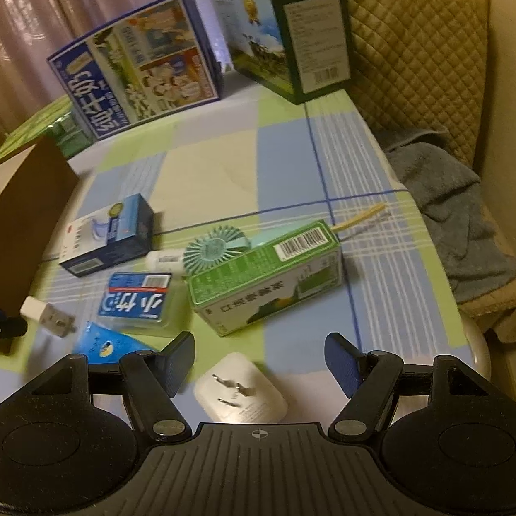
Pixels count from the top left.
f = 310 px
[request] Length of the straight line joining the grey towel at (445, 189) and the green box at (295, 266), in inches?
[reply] 19.9 in
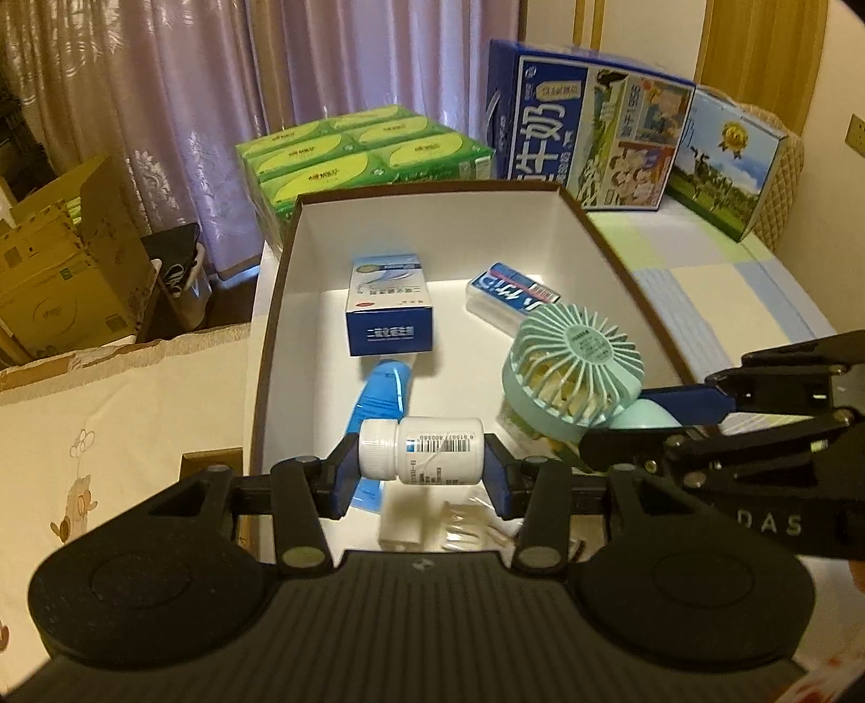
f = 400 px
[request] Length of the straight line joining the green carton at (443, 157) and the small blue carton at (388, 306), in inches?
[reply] 9.0 in
